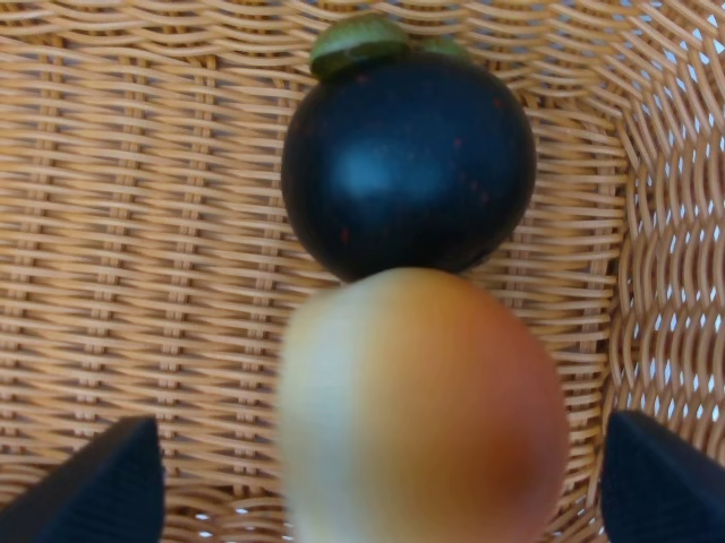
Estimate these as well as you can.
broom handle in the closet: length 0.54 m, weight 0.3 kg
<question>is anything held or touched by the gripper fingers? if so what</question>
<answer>Nothing</answer>
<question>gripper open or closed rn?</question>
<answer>Open</answer>
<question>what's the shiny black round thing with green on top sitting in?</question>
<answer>A woven wicker basket</answer>
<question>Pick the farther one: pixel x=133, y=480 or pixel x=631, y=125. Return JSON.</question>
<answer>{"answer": "pixel x=631, y=125"}</answer>
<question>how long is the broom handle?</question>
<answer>The broom handle is 0.54 m long.</answer>
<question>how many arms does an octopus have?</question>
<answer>An octopus has eight arms.</answer>
